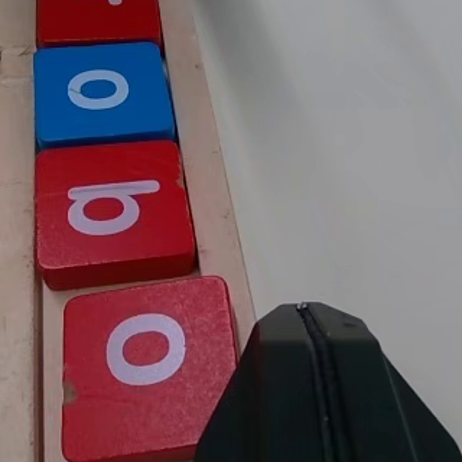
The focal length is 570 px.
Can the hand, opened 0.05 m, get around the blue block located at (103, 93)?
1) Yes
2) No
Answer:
1
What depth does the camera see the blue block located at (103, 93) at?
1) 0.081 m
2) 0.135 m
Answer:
2
